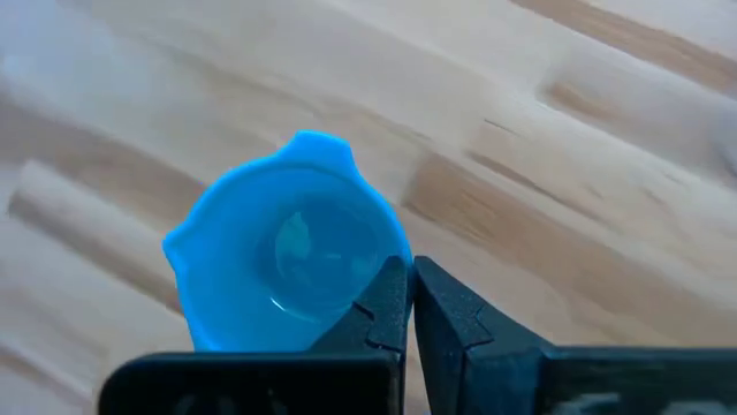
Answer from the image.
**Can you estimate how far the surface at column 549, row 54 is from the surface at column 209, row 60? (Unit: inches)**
roughly 8.3 inches

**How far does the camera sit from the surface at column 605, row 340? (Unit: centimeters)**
roughly 21.5 centimeters

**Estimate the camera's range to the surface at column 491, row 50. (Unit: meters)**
roughly 0.217 meters

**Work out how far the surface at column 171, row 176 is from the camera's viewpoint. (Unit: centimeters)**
roughly 24.9 centimeters

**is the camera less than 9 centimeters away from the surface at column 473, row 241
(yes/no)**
no

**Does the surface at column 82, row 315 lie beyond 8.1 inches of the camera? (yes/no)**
yes

